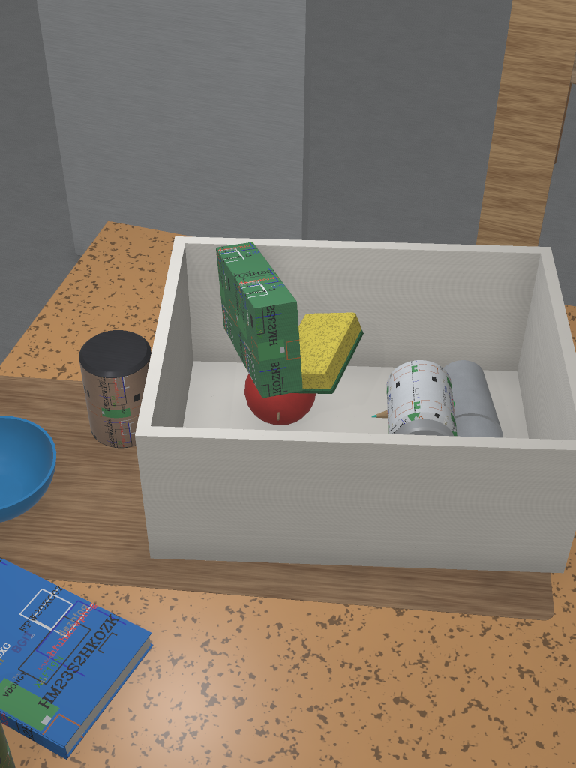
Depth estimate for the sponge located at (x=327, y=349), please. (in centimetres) Around 110.7 cm
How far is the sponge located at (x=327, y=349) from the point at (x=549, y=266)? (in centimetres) Around 24.8 cm
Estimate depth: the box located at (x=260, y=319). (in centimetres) Around 100.5 cm
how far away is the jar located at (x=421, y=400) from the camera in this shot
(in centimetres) Around 101.4 cm
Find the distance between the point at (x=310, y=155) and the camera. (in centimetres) Around 293.6 cm
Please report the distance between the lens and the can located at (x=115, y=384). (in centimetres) Around 110.2 cm
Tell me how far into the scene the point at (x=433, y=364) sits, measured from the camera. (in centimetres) Around 106.0 cm
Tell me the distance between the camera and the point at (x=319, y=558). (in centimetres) Around 105.0 cm
